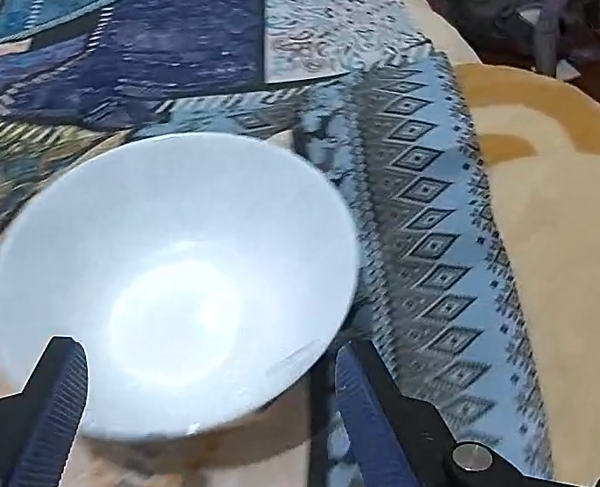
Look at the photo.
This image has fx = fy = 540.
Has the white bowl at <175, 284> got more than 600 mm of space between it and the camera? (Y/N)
N
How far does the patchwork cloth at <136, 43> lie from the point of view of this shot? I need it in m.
~0.41 m
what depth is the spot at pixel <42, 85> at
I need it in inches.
~15 in
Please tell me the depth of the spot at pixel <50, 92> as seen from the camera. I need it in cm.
~37 cm
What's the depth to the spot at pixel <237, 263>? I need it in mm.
~239 mm
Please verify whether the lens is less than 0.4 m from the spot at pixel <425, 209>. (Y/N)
Y
